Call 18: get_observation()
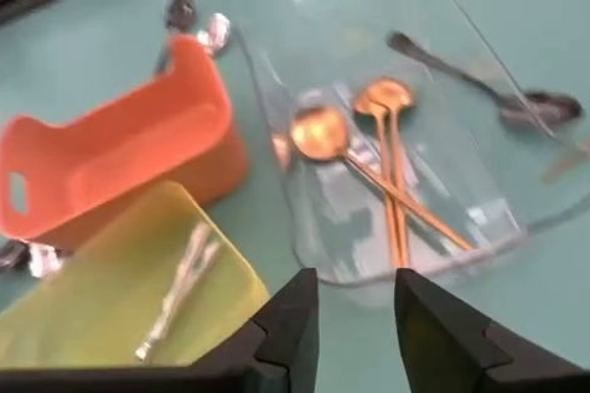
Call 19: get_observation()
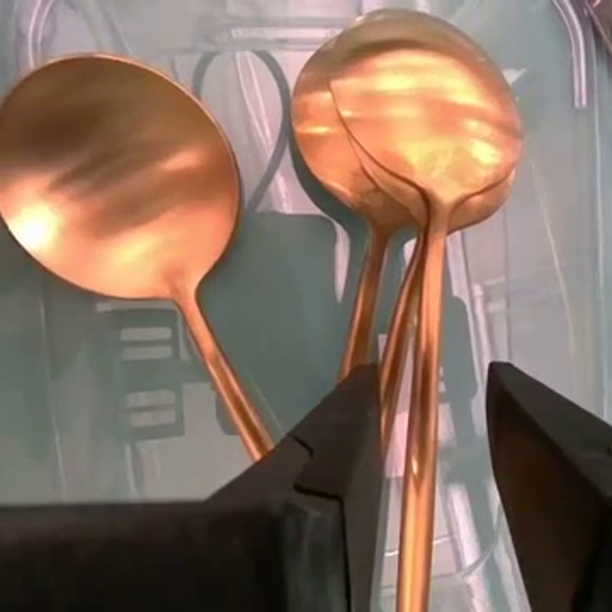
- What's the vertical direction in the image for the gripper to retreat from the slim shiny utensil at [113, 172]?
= down
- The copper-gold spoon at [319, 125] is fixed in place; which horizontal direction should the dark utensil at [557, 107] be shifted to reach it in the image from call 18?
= left
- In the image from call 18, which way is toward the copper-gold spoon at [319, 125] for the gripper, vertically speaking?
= up
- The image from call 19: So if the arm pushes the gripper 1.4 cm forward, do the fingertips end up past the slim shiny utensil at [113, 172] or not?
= No.
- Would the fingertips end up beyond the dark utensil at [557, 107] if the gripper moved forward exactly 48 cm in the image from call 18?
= Yes.
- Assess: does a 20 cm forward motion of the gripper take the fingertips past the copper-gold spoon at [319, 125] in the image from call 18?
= No.
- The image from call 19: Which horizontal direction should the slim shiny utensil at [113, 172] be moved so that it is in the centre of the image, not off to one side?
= right
